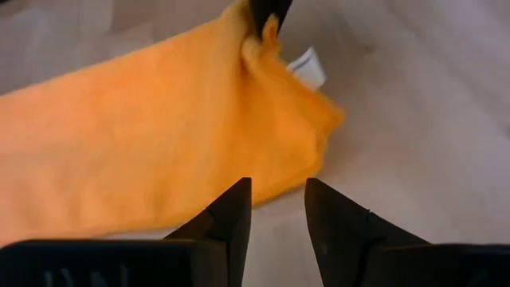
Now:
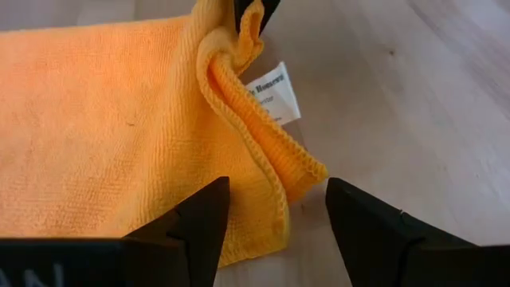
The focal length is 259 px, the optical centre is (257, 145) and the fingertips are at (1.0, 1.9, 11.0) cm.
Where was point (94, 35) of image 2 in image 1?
[132, 60]
